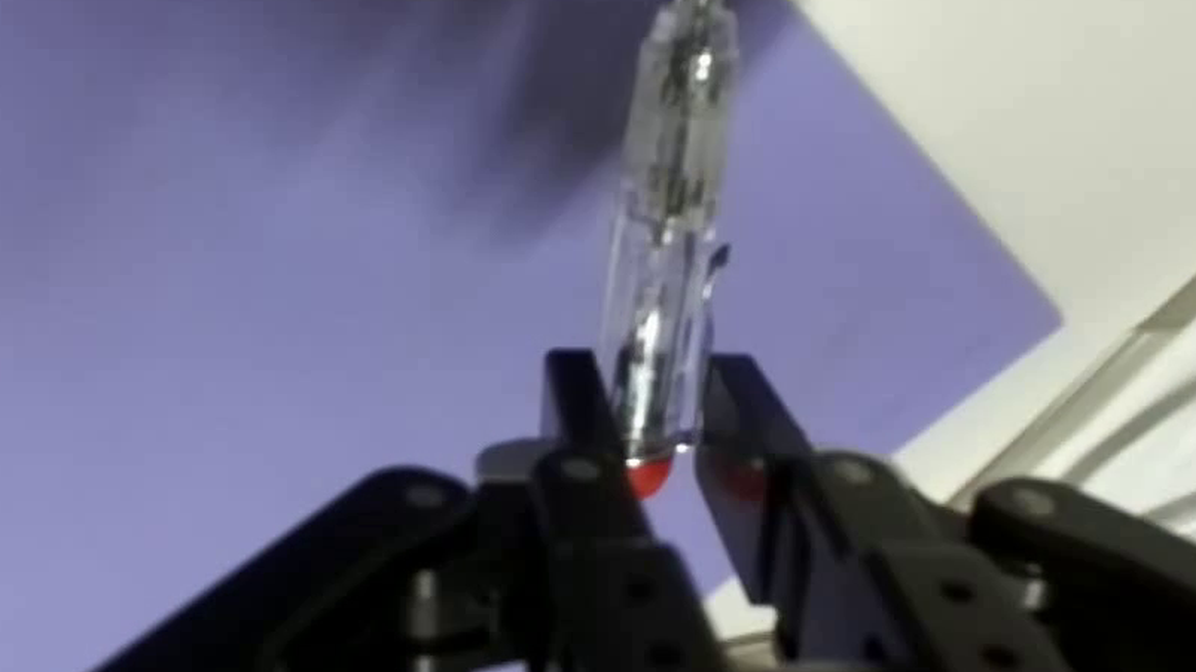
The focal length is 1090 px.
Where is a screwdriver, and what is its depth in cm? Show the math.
Position in the image: (685, 119)
Edges: (628, 122), (728, 135)
Apparent size = √((728 - 628)² + (135 - 122)²) = 101 px
Real size ≈ 1.4 cm
Depth = focal length · real size / apparent size = 1090 · 1.4 / 101 = 15.1 cm
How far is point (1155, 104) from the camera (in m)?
0.23
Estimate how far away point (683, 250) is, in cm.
15.8
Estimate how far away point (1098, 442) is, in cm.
26.0
